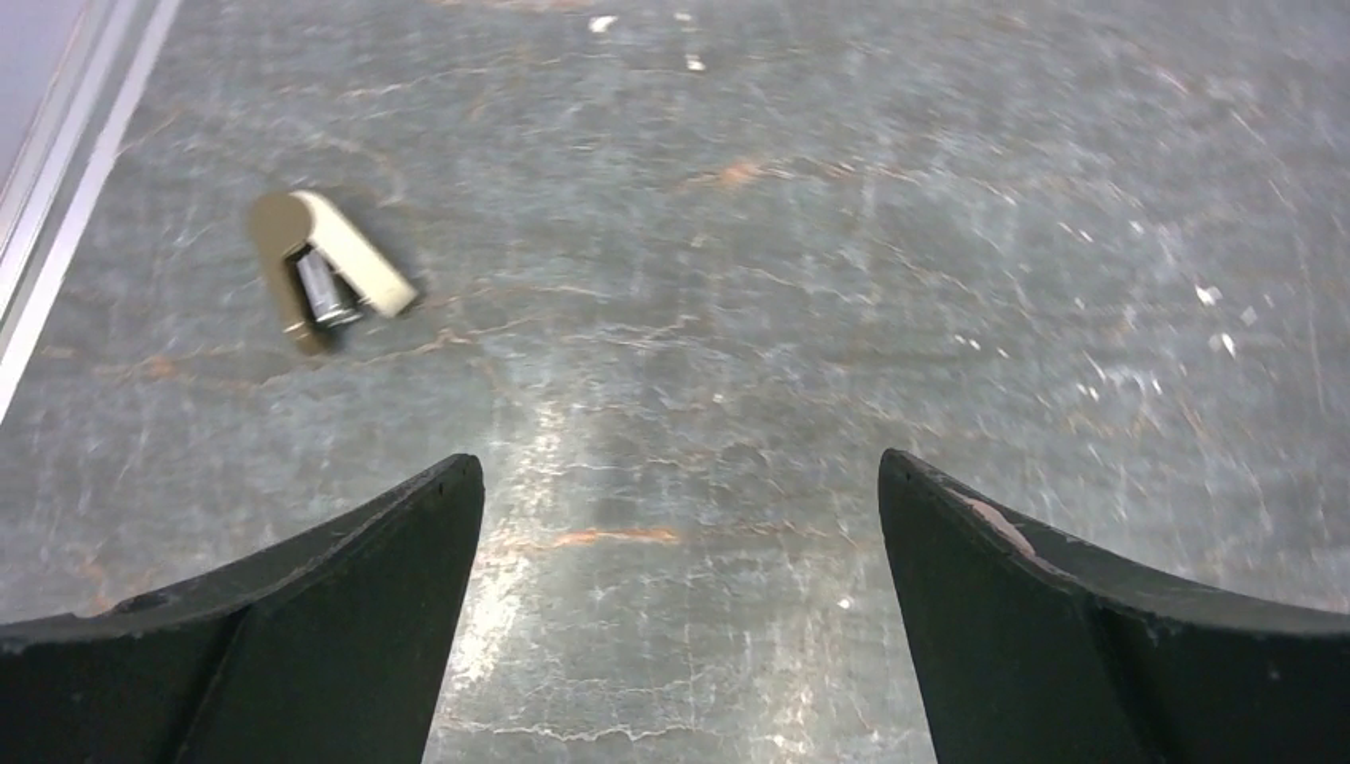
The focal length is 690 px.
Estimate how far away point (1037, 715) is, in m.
0.08
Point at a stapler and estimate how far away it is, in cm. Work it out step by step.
Pixel: (320, 261)
Edge pixels: (278, 304), (356, 230)
Size in pixels = √((356 - 278)² + (304 - 230)²) = 108 px
Actual size ≈ 4.3 cm
Distance = focal length × actual size / size in pixels = 690 × 4.3 / 108 = 27.5 cm
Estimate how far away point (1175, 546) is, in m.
0.31
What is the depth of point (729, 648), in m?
0.30
